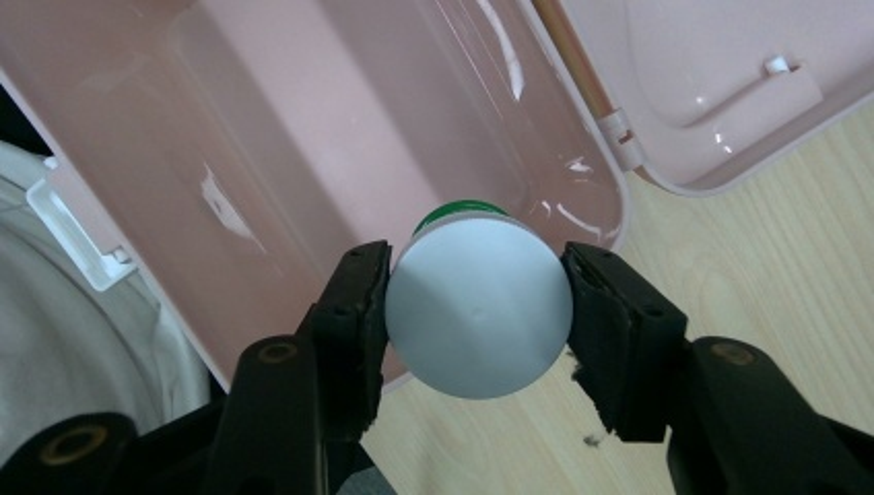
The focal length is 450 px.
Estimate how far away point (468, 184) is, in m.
0.273
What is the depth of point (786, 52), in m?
0.176
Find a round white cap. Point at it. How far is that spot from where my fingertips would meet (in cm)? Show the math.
Where the fingertips would meet: pixel (471, 273), depth ≈ 11.2 cm
Round white cap: pixel (477, 295), depth ≈ 8.8 cm
Ahead = object depth - fingertip depth = 8.8 - 11.2 = -2.4 cm
Right of the fingertips ≈ -0.1 cm
Down from the fingertips ≈ 0.3 cm
Distance = sqrt(ahead^2 + right^2 + down^2) = sqrt((-2.4)^2 + (-0.1)^2 + 0.3^2) = 2.4 cm
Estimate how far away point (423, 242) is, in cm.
8.7
